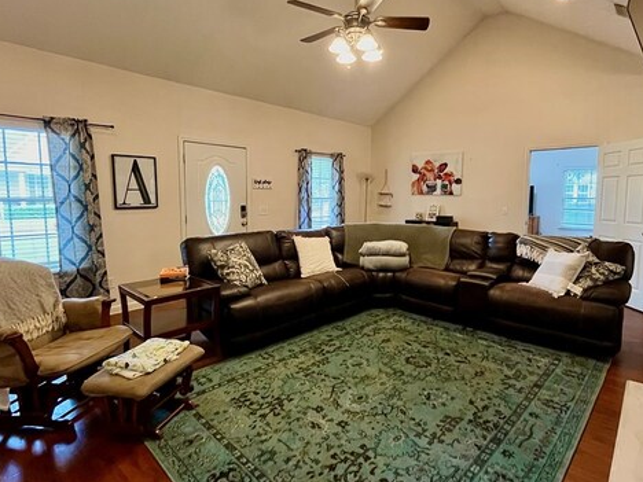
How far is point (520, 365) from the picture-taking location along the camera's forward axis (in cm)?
275

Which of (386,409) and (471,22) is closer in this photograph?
(386,409)

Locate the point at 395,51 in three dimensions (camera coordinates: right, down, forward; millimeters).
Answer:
(1097, -2790, 5197)

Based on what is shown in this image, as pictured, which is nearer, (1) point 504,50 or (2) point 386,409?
(2) point 386,409

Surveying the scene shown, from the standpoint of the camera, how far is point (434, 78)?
19.7ft

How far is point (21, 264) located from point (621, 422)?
154 inches

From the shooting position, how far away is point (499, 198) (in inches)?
216

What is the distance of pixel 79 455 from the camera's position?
80.0 inches

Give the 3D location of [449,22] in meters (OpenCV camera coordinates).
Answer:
(1.88, -3.17, 5.04)

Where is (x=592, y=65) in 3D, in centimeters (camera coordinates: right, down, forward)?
(354, -229, 440)

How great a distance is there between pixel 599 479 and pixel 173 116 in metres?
5.03

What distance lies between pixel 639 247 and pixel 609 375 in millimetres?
2092

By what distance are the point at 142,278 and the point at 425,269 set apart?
10.9 feet

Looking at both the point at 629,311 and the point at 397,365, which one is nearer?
the point at 397,365

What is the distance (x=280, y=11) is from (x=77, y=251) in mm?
3332

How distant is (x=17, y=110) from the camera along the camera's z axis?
363cm

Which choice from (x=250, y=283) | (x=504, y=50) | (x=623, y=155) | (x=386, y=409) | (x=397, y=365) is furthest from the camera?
(x=504, y=50)

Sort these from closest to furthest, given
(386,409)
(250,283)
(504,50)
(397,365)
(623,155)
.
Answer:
1. (386,409)
2. (397,365)
3. (250,283)
4. (623,155)
5. (504,50)

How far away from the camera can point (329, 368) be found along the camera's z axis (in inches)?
110

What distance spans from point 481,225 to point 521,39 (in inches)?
110

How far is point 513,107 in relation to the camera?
17.1ft

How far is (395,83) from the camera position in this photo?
236 inches

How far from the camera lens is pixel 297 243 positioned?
163 inches
